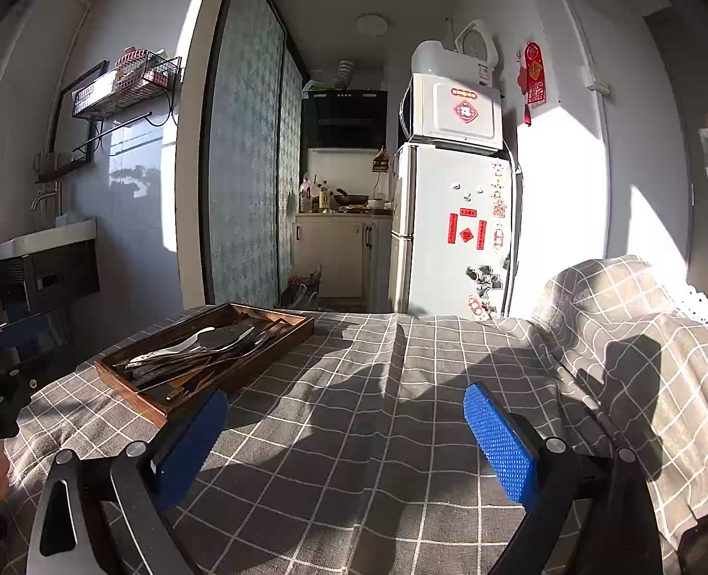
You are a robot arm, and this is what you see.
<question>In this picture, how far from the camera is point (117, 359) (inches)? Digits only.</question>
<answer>11.3</answer>
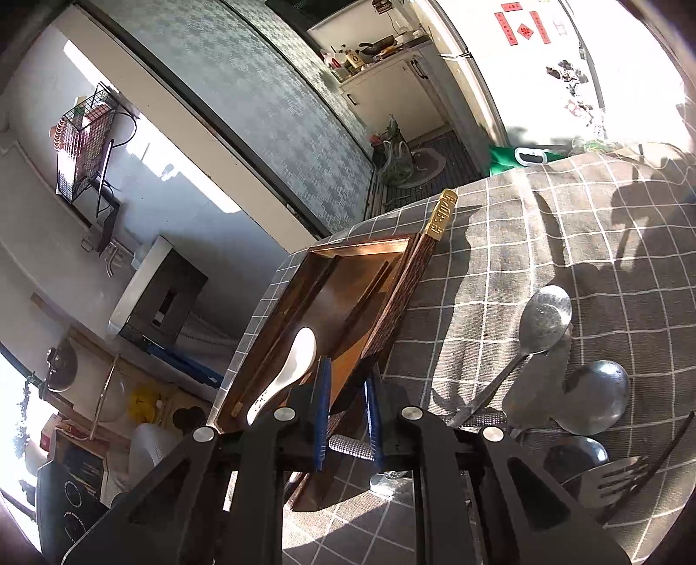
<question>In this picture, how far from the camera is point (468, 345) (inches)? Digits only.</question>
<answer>7.4</answer>
